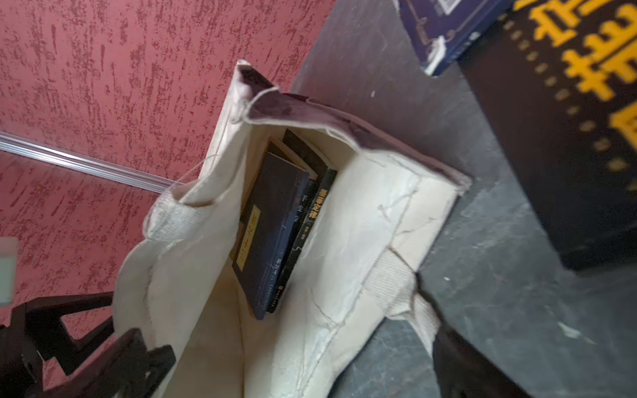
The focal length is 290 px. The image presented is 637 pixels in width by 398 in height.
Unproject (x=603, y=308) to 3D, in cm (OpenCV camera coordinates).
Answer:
(11.4, 4.1, 13.7)

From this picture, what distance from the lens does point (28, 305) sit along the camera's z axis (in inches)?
8.09

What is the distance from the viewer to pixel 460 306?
0.19 metres

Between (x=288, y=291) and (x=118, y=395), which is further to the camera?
(x=288, y=291)

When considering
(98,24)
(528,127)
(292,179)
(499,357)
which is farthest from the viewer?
(98,24)

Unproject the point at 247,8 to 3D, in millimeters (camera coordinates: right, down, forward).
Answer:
(-133, -331, 517)

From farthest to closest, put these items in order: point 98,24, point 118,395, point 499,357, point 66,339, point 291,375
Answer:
1. point 98,24
2. point 291,375
3. point 66,339
4. point 499,357
5. point 118,395

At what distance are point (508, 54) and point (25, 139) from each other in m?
1.05

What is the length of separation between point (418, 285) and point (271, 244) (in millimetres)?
210

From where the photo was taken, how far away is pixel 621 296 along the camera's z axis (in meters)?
0.13

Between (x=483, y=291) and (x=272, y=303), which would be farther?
(x=272, y=303)

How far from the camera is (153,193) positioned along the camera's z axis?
86.1cm

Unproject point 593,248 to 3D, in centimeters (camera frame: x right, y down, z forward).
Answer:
(8.9, 1.5, 11.0)

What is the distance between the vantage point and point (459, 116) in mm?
220

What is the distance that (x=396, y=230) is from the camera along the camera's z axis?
0.24 m

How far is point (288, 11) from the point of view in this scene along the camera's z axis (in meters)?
0.53

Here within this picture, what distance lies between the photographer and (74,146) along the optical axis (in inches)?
29.08

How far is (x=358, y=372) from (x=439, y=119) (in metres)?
0.20

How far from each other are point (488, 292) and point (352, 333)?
118 millimetres

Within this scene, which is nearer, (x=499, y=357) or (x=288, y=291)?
(x=499, y=357)

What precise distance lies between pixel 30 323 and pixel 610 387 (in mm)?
335

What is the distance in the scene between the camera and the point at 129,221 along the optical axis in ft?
2.58

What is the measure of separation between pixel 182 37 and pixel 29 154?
0.58m
